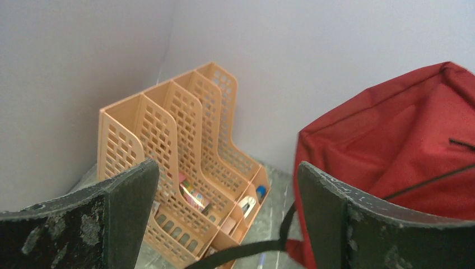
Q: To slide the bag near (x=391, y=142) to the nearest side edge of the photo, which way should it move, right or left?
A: right
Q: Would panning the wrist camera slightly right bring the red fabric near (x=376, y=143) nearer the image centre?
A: yes
